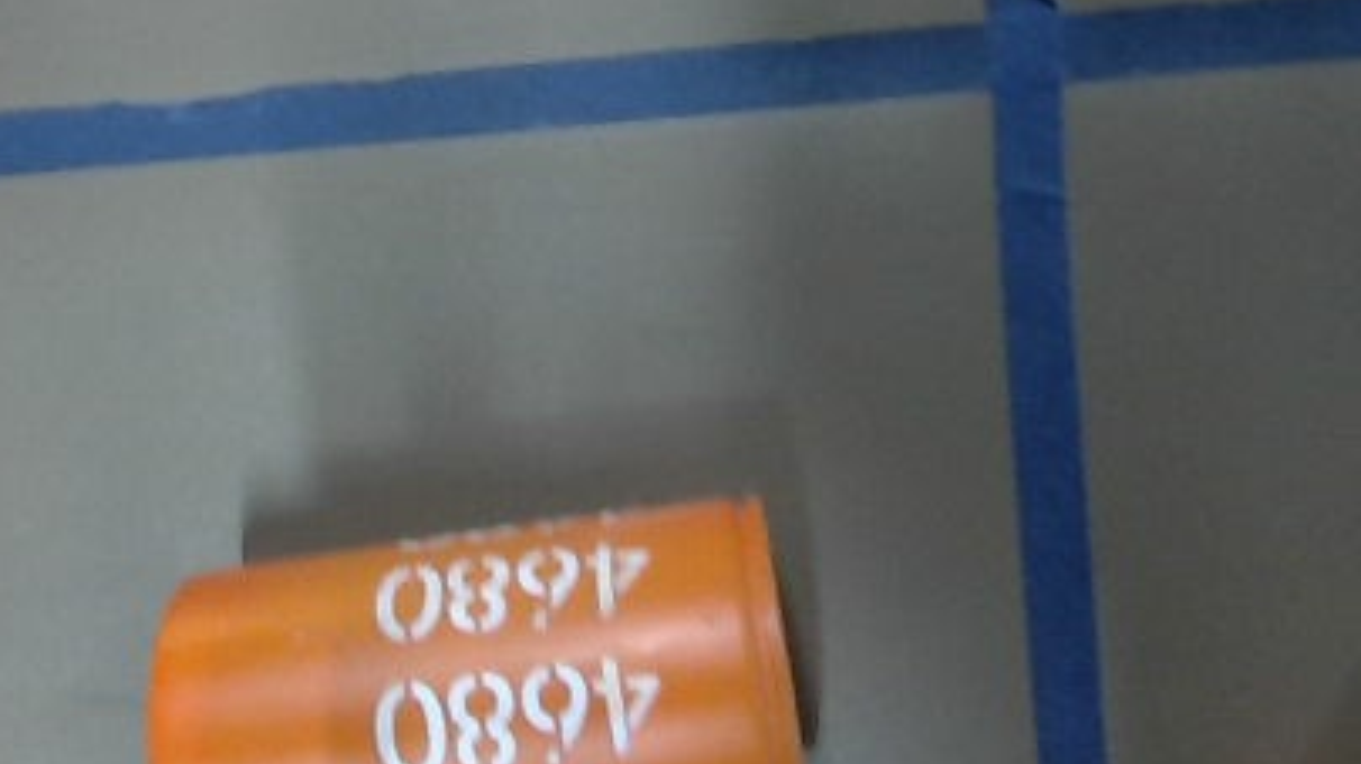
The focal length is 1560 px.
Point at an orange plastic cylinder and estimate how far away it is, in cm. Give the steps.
Pixel: (547, 701)
Edge pixels: (148, 755), (789, 670)
Apparent size = sqrt((789 - 148)^2 + (755 - 670)^2) = 647 px
Real size ≈ 8.0 cm
Distance = focal length * real size / apparent size = 1560 * 8.0 / 647 = 19.3 cm
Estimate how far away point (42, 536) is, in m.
0.239
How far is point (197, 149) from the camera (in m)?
0.235
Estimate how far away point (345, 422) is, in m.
0.234
